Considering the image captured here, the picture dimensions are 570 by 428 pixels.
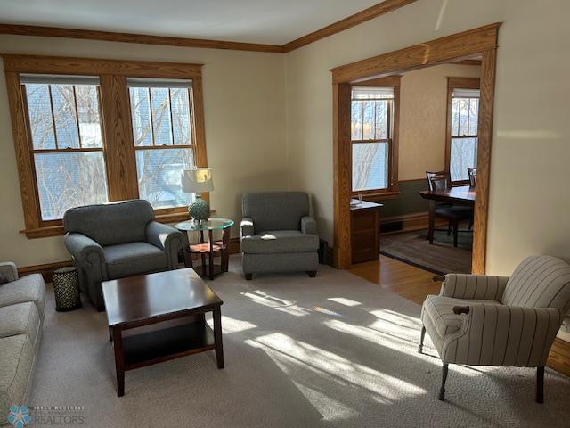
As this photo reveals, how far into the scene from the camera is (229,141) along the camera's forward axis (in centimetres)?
545

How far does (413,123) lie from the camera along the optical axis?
6.58 metres

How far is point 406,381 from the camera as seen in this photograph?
8.73ft

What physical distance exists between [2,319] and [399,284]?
3427 millimetres

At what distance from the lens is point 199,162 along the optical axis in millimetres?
5305

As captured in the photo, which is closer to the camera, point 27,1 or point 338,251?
point 27,1

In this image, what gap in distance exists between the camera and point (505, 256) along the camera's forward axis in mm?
3031

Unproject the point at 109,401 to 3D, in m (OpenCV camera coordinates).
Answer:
(-1.04, 1.11, 2.52)

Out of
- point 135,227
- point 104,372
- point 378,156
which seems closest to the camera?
point 104,372

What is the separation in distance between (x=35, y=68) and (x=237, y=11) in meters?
2.19

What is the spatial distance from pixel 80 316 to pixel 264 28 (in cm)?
342

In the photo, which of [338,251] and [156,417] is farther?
[338,251]

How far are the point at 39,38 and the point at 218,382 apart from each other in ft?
12.9

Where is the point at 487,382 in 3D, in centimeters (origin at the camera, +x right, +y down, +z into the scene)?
(126, 104, 264)

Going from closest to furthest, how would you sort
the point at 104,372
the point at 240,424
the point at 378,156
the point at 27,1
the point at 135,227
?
1. the point at 240,424
2. the point at 104,372
3. the point at 27,1
4. the point at 135,227
5. the point at 378,156

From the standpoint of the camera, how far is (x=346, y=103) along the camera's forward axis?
4680 mm

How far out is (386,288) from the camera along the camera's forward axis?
430 cm

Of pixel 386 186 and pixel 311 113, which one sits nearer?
pixel 311 113

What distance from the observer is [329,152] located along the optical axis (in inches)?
194

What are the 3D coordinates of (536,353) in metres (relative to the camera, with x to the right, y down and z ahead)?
(1.40, 0.77, 2.36)

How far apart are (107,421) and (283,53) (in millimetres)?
4660

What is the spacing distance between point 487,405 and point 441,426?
1.22 feet

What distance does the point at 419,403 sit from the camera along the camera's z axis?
2.44m
